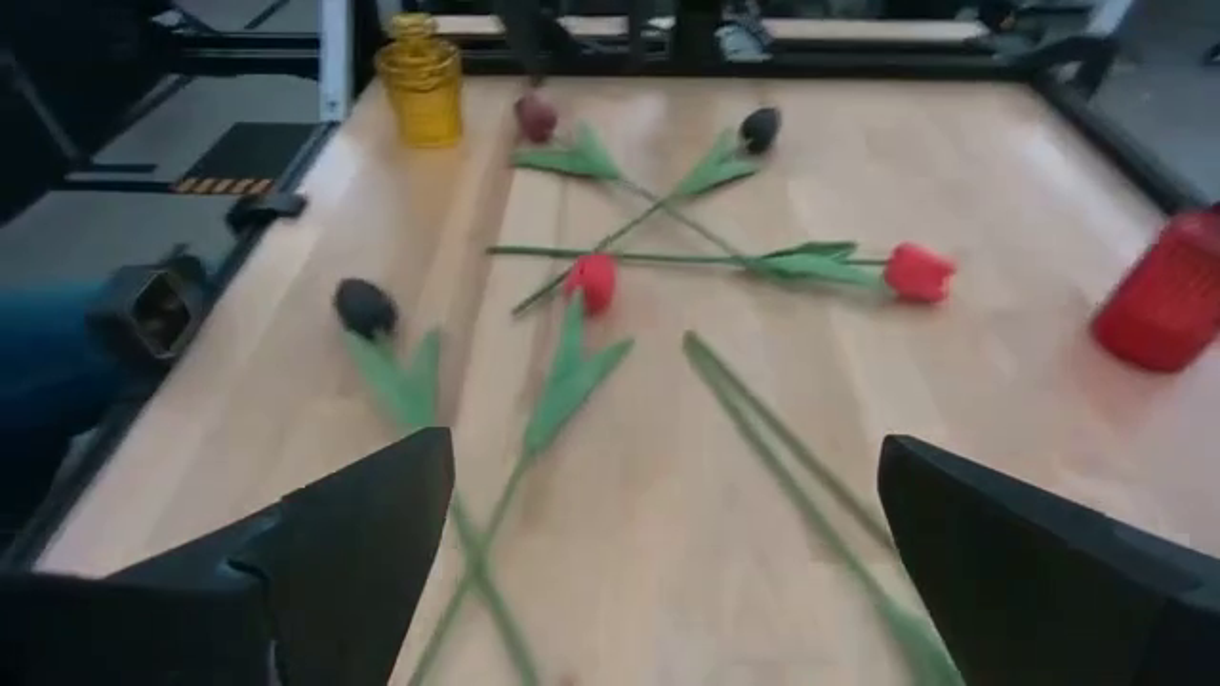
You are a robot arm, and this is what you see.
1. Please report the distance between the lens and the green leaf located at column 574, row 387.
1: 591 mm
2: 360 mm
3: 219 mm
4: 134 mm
2
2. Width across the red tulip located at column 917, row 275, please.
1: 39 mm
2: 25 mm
1
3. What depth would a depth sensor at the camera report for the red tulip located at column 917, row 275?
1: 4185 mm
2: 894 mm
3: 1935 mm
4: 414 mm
4
